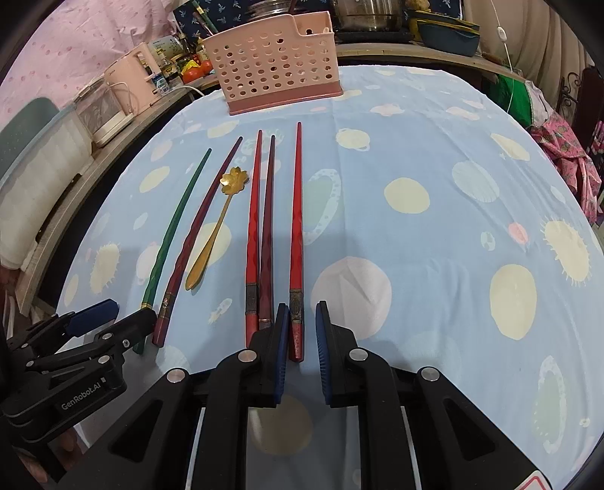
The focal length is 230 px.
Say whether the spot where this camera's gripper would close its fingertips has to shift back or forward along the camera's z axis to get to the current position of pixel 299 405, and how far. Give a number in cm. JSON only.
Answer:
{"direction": "back", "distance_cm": 2.9}

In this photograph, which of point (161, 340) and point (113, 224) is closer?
point (161, 340)

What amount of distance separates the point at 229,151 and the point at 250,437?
0.268 meters

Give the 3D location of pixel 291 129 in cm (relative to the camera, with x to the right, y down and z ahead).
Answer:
(-1.4, -14.1, 24.0)

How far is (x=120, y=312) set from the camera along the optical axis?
0.505 ft

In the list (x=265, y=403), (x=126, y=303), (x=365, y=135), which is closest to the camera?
(x=265, y=403)

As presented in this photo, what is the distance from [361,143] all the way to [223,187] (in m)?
0.135

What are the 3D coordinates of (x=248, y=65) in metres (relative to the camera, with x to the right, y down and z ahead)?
(-0.080, -0.275, 0.254)

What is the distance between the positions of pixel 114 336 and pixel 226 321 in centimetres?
7.4

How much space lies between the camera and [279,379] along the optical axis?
0.228 feet

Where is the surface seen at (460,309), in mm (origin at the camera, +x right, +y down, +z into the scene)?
(88, 31, 107)

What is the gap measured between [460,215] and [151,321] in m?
0.230

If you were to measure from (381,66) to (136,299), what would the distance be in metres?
0.598

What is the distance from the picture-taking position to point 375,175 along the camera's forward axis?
0.568 feet

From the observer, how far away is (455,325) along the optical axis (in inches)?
4.06

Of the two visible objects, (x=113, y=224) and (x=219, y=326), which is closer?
(x=219, y=326)

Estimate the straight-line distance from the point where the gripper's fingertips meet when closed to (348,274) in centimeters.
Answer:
3.5

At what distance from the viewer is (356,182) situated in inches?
6.81

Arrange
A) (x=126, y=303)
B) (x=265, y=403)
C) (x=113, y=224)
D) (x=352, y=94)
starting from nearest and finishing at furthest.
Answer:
1. (x=265, y=403)
2. (x=126, y=303)
3. (x=113, y=224)
4. (x=352, y=94)

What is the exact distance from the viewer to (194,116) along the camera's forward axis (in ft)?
1.197

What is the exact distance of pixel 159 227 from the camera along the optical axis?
20.0cm

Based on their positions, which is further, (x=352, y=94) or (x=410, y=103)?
(x=352, y=94)

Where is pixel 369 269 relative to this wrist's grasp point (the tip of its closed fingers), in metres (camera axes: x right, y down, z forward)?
(0.038, -0.027, 0.004)

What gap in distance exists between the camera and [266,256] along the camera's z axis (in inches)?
5.95

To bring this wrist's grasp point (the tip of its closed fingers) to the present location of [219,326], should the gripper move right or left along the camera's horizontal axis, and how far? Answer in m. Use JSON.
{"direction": "left", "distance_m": 0.053}

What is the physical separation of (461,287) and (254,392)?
12.1cm

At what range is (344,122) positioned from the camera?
0.227m
